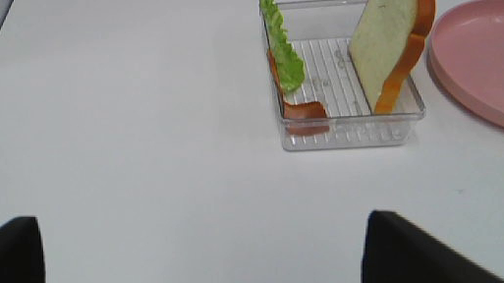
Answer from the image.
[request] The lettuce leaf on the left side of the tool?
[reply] no
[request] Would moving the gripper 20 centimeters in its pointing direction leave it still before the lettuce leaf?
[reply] yes
